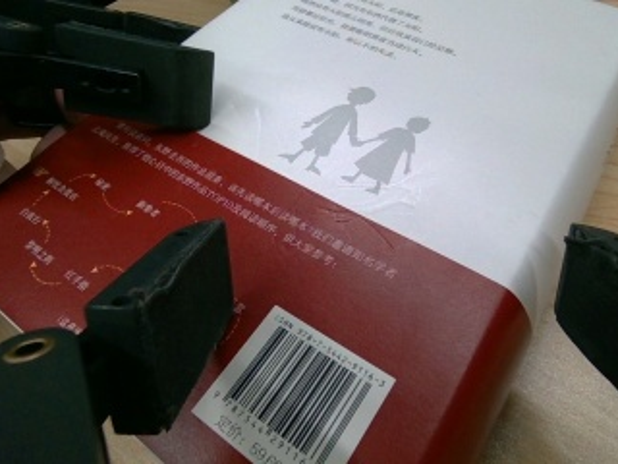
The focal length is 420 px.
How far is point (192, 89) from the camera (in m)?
0.13
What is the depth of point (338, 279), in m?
0.10
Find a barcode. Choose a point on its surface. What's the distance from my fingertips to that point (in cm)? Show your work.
Where the fingertips would meet: at (393, 256), depth ≈ 11.2 cm
Barcode: at (294, 393), depth ≈ 9.4 cm
Ahead = object depth − fingertip depth = 9.4 − 11.2 = -1.8 cm
Right of the fingertips ≈ -2.3 cm
Down from the fingertips ≈ 3.0 cm
Total distance = √(ahead² + right² + down²) = √((-1.8)² + (-2.3)² + 3.0²) = 4.2 cm
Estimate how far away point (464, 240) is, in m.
0.10
